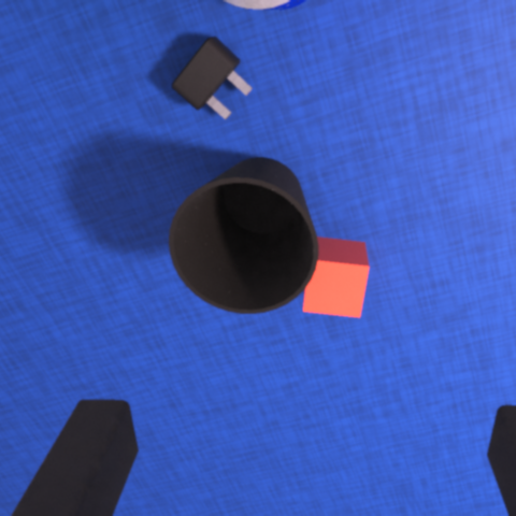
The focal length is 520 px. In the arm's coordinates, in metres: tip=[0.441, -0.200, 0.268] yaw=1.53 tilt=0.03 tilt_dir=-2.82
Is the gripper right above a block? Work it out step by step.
Block: pixel (338, 278)
Spot straight below the gripper: (322, 119)
Offset right in the image ~ 0.013 m
Offset up in the image ~ -0.106 m
Image right, in the arm's axes = (cos(yaw), sin(yaw)) = (cos(1.53), sin(1.53)) = (0.041, 0.999)
Image up, in the arm's axes = (-sin(yaw), cos(yaw)) = (-0.999, 0.041)
Move = offset right * image right + offset up * image up = 0.013 * (0.041, 0.999) + (-0.106) * (-0.999, 0.041) = (0.106, 0.009) m
New position = tip + move = (0.441, -0.200) + (0.106, 0.009) = (0.547, -0.191) m
Length of the move = sqrt(0.106**2 + 0.009**2) = 0.106 m
Lined up (within 0.02 m)? 0.106 >= 0.02, so no
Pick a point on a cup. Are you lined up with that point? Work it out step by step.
Cup: pixel (245, 239)
Spot straight below the gripper: (322, 119)
Offset right in the image ~ -0.057 m
Offset up in the image ~ -0.086 m
Image right, in the arm's axes = (cos(yaw), sin(yaw)) = (cos(1.53), sin(1.53)) = (0.041, 0.999)
Image up, in the arm's axes = (-sin(yaw), cos(yaw)) = (-0.999, 0.041)
Move = offset right * image right + offset up * image up = -0.057 * (0.041, 0.999) + (-0.086) * (-0.999, 0.041) = (0.084, -0.060) m
New position = tip + move = (0.441, -0.200) + (0.084, -0.060) = (0.525, -0.260) m
Length of the move = sqrt(0.084**2 + (-0.060)**2) = 0.103 m
Lined up (within 0.02 m)? 0.103 >= 0.02, so no
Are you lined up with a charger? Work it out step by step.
Charger: pixel (210, 76)
Spot straight below the gripper: (322, 119)
Offset right in the image ~ -0.072 m
Offset up in the image ~ 0.030 m
Image right, in the arm's axes = (cos(yaw), sin(yaw)) = (cos(1.53), sin(1.53)) = (0.041, 0.999)
Image up, in the arm's axes = (-sin(yaw), cos(yaw)) = (-0.999, 0.041)
Move = offset right * image right + offset up * image up = -0.072 * (0.041, 0.999) + 0.030 * (-0.999, 0.041) = (-0.033, -0.071) m
New position = tip + move = (0.441, -0.200) + (-0.033, -0.071) = (0.408, -0.271) m
Length of the move = sqrt((-0.033)**2 + (-0.071)**2) = 0.078 m
Lined up (within 0.02 m)? 0.078 >= 0.02, so no
